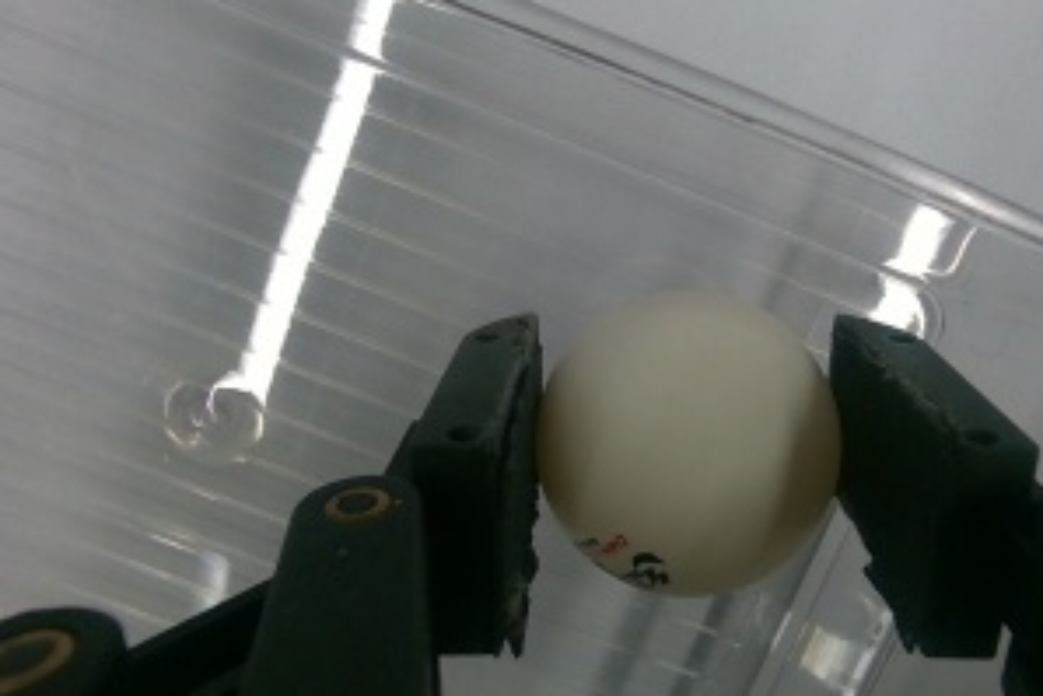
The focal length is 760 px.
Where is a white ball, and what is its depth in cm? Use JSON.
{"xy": [687, 428], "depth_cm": 8.1}
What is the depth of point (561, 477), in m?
0.088
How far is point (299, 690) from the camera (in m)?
0.047
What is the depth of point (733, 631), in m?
0.158
